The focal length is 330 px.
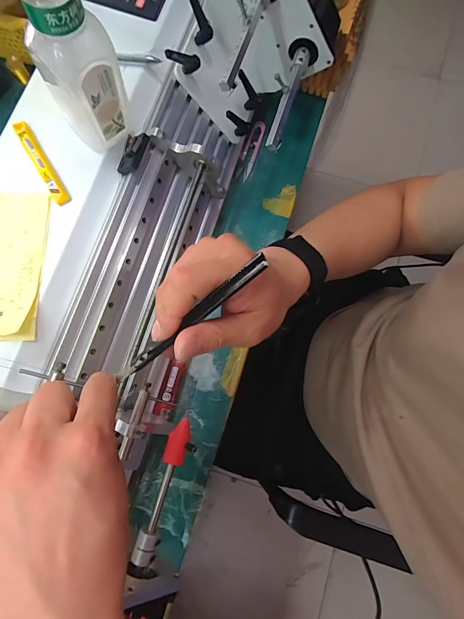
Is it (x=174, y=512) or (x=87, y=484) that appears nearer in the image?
(x=87, y=484)

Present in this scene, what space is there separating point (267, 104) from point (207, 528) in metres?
1.148

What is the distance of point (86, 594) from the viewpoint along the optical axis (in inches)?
6.37

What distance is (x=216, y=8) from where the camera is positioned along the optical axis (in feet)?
1.259

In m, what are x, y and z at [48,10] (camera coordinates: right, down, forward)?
(-0.127, -0.207, 0.228)

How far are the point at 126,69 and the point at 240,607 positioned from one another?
4.473ft

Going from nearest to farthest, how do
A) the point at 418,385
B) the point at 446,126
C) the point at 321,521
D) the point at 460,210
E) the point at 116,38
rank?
the point at 418,385 < the point at 460,210 < the point at 116,38 < the point at 321,521 < the point at 446,126

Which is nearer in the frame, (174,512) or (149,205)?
(149,205)

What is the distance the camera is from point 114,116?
32.4cm

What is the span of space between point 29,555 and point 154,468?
0.275 meters

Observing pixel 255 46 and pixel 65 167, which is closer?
pixel 65 167

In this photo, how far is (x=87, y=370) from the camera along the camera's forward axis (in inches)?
12.90

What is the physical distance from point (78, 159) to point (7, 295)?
0.158 m

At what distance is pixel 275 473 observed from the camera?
56.7 cm

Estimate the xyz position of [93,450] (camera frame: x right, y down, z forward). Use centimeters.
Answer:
(-7.4, 7.5, 17.6)

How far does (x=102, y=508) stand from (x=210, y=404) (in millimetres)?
259

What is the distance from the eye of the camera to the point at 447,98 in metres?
1.415

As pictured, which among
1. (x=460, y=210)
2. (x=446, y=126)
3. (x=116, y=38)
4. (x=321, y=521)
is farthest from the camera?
(x=446, y=126)

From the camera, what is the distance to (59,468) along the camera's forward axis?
16.8 centimetres

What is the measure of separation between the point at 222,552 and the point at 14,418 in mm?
1098

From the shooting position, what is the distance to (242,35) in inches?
12.79

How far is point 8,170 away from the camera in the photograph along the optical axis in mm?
398

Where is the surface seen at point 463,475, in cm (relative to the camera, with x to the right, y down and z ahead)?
(16.6, 11.9, 23.6)
